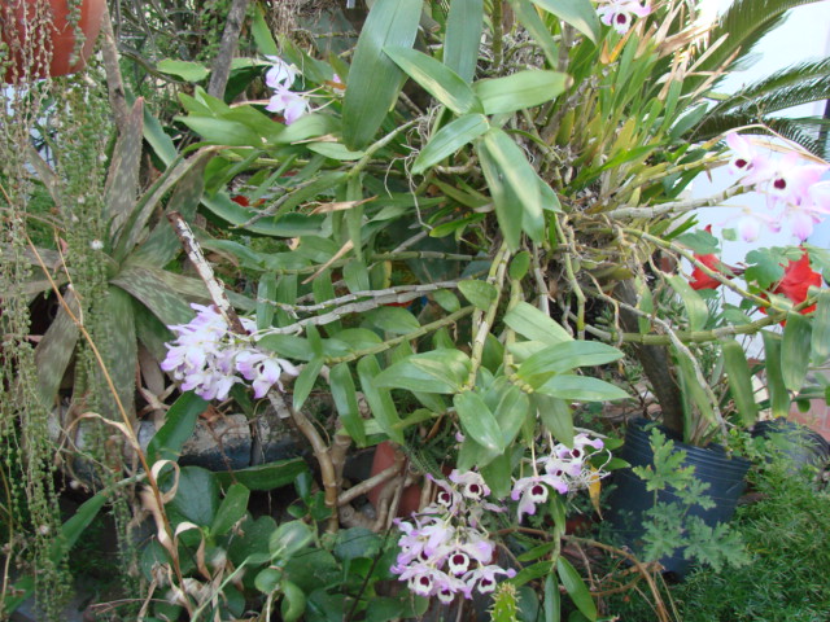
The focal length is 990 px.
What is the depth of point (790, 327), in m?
1.45
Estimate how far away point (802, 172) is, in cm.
136.4
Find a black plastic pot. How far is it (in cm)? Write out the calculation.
Pixel: (643, 499)
Endpoints: (610, 503), (748, 469)
Size in the image = sqrt((748 - 610)**2 + (503 - 469)**2) = 142 px
Physical size ~ 25.8 cm
Depth = focal length * physical size / size in the image = 990 * 25.8 / 142 = 179.9 cm
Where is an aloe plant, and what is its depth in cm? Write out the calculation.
Pixel: (126, 267)
Endpoints: (77, 397), (142, 101)
Size in the image = sqrt((142 - 77)**2 + (397 - 101)**2) = 303 px
Physical size ~ 57.5 cm
Depth = focal length * physical size / size in the image = 990 * 57.5 / 303 = 187.9 cm
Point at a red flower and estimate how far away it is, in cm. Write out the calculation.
Pixel: (711, 264)
Endpoints: (703, 288), (711, 226)
Size in the image = sqrt((711 - 703)**2 + (288 - 226)**2) = 63 px
Physical size ~ 11.8 cm
Depth = focal length * physical size / size in the image = 990 * 11.8 / 63 = 185.4 cm
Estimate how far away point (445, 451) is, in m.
1.70
